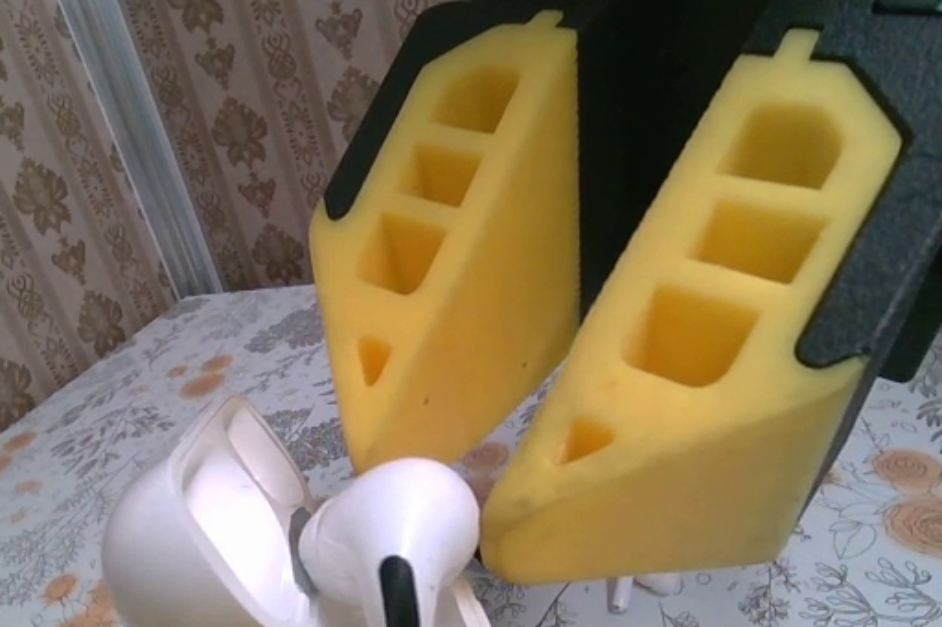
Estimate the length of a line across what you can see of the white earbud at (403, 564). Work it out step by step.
Physical size ≈ 1.6 cm
Endpoints: (351, 604), (478, 509)
Size in pixels = √((478 − 351)² + (604 − 509)²) = 159 px
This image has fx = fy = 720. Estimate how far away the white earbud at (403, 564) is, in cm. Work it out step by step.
Depth = focal length × physical size / size in pixels = 720 × 1.6 / 159 = 7.2 cm
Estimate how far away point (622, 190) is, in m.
0.120
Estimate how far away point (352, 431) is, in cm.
8.6
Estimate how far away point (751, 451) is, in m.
0.069
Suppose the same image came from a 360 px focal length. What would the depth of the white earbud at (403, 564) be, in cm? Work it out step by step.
Depth = focal length × physical size / size in pixels = 360 × 1.6 / 159 = 3.6 cm
